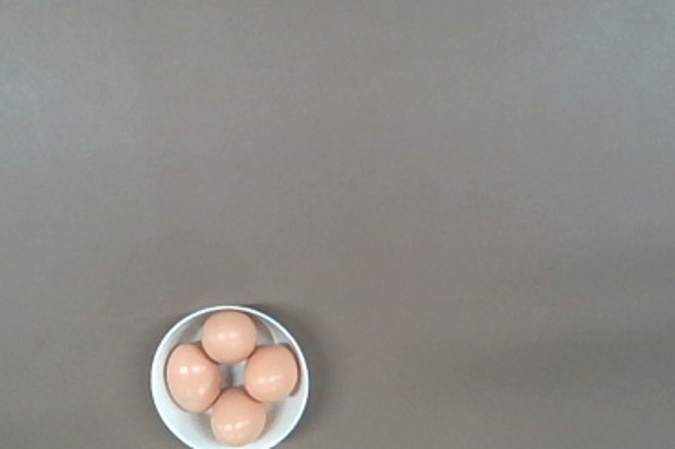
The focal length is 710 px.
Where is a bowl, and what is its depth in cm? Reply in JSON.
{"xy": [189, 427], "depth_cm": 54.6}
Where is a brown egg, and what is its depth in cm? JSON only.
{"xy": [195, 376], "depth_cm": 53.2}
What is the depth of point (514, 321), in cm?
56.5
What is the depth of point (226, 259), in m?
0.57
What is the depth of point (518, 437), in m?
0.58
